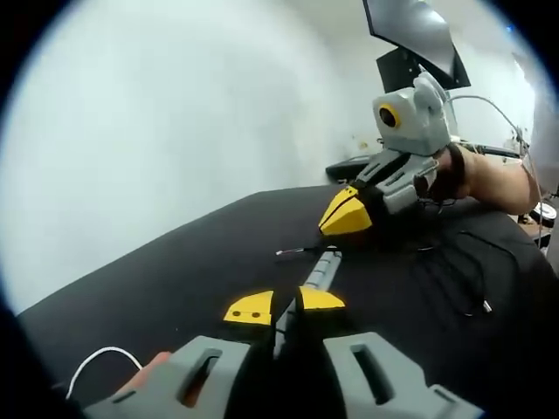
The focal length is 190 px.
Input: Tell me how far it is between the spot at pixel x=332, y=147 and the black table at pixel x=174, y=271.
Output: 1379 mm.
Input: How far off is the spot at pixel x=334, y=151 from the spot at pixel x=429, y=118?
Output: 1373 mm.
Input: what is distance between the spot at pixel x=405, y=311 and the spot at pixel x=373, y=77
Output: 2427 mm.
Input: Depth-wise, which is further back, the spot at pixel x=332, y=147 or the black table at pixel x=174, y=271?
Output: The spot at pixel x=332, y=147.
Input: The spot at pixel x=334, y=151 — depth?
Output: 1399 mm.
